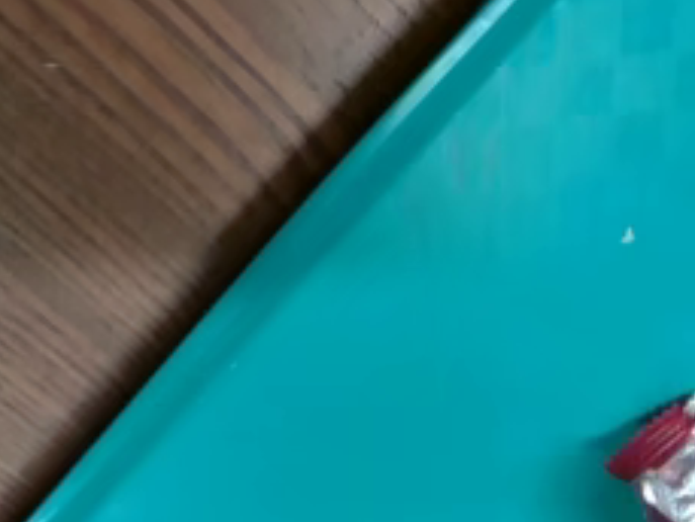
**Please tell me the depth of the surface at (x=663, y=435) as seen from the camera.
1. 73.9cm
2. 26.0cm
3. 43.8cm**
2

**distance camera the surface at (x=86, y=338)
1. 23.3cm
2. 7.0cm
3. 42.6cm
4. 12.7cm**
1

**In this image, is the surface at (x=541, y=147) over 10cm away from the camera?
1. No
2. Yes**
2

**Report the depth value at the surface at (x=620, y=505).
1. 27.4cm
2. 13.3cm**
1

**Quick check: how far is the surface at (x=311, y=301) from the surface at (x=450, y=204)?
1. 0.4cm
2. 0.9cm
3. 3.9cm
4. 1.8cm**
3

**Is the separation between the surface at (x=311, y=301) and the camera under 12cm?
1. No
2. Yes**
1

